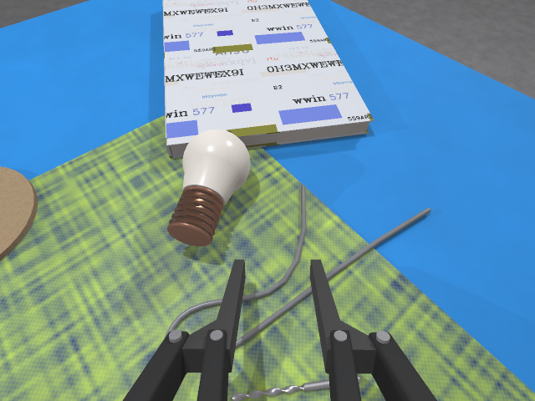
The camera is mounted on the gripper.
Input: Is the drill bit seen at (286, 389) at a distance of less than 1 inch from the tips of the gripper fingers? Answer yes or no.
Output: no
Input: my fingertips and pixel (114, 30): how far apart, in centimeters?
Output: 31.5 centimeters
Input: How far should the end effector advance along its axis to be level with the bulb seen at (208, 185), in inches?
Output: 1.0 inches
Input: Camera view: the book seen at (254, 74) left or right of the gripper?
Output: left
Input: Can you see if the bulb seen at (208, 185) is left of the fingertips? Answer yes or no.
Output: yes
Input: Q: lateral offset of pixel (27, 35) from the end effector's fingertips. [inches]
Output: left 10.1 inches
